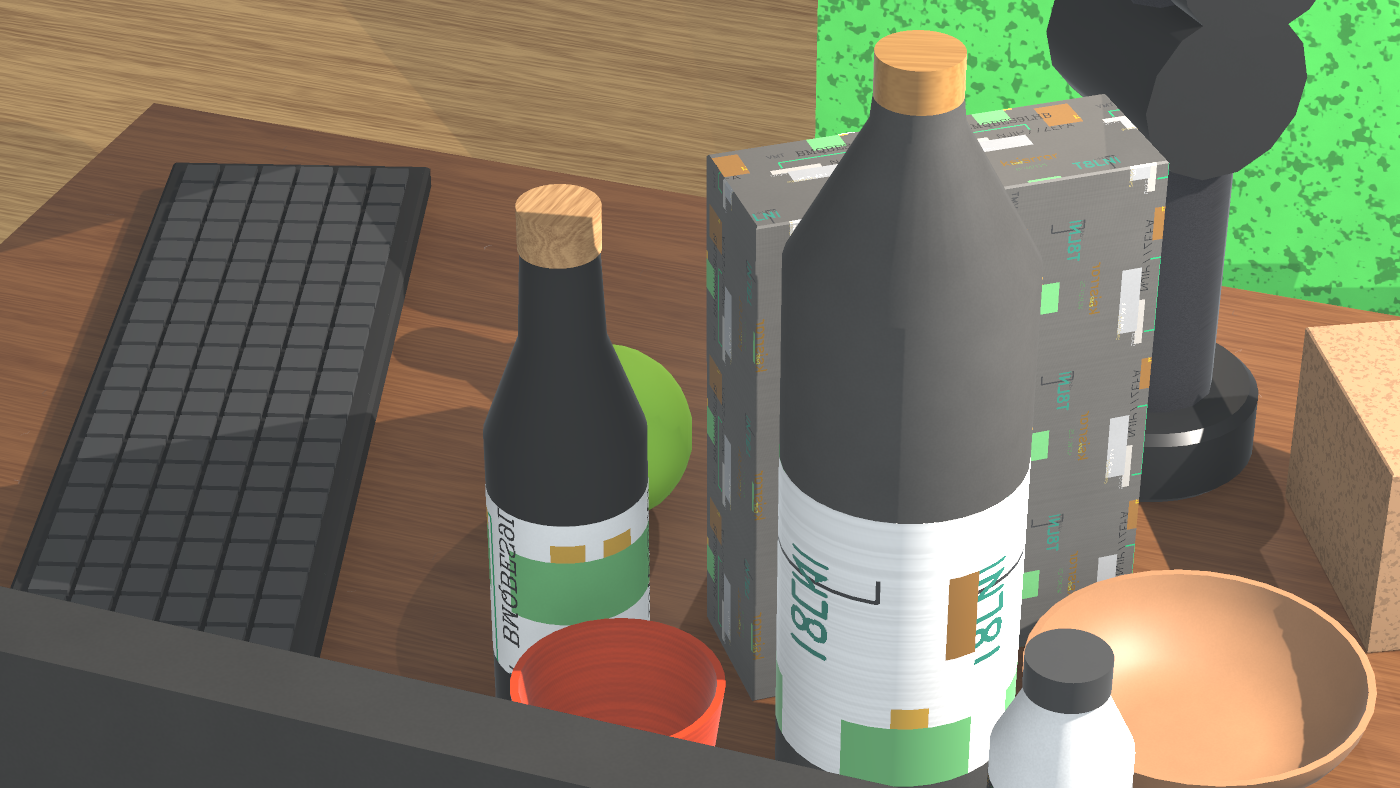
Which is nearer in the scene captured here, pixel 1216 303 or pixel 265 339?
pixel 1216 303

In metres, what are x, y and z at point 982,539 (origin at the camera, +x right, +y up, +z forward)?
(0.097, -0.050, 1.063)

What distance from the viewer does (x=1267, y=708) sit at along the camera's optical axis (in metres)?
1.206

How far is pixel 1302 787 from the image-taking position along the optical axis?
1.137 metres

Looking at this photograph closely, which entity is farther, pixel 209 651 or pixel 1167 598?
pixel 1167 598

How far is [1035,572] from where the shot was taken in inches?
48.30

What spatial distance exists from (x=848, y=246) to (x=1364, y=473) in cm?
31.4

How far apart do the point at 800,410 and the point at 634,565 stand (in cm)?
12.4

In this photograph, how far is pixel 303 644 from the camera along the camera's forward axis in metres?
1.226

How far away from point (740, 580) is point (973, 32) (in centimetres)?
127.3

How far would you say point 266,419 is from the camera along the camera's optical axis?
1.357 m

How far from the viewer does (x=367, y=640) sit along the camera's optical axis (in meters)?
1.251

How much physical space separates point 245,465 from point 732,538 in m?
0.245

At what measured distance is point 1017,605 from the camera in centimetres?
110.4

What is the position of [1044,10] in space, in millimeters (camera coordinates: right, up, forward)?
(264, 294, 2379)

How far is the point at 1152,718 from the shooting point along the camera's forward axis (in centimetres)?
120.1

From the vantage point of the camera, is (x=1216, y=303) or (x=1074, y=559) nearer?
(x=1074, y=559)
